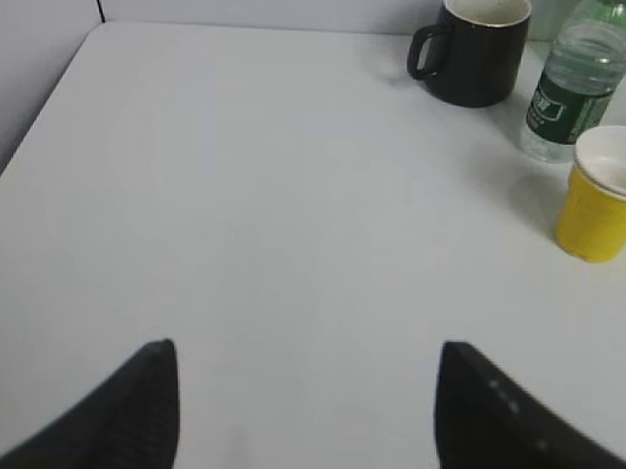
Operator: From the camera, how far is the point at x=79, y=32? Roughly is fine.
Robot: 64 cm from the camera.
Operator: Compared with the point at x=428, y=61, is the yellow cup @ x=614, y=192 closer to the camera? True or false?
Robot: True
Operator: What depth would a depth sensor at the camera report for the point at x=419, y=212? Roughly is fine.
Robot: That's 49 cm.
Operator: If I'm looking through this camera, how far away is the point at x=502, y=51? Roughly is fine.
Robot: I'd say 55 cm.
